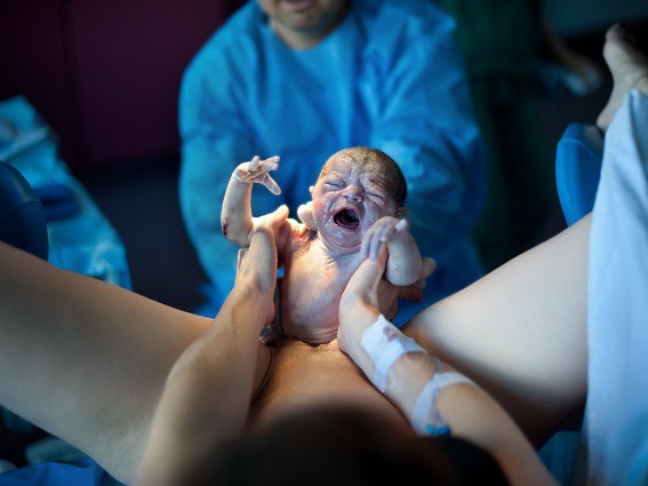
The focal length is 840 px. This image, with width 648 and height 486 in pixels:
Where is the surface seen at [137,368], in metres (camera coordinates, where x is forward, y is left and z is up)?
(0.94, 0.21, -0.14)

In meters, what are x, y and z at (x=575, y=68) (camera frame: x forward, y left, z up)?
(2.23, -0.67, 0.47)

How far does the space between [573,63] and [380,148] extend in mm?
882

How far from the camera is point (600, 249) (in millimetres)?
957

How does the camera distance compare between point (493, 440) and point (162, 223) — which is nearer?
point (493, 440)

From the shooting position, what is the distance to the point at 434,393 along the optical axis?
89cm

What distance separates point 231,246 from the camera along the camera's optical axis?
1675mm

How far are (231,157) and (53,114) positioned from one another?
4.16 ft

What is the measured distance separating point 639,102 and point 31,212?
2.73ft

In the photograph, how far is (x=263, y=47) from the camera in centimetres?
179

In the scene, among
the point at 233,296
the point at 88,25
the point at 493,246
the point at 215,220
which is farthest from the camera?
the point at 88,25

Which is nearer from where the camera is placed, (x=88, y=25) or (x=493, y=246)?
(x=493, y=246)

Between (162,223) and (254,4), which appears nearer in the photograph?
(254,4)

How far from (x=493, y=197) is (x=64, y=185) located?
112 cm

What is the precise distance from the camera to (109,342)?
94 centimetres

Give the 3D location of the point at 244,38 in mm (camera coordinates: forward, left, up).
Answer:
(1785, 170, 434)

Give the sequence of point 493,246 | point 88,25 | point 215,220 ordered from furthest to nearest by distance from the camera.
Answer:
point 88,25
point 493,246
point 215,220

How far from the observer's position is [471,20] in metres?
2.28

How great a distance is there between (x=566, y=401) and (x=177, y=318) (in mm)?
480

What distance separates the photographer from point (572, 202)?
1.21m

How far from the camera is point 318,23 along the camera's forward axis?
1715 millimetres

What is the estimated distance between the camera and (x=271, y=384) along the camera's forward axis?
1.04 meters

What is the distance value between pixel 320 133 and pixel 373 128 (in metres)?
0.11
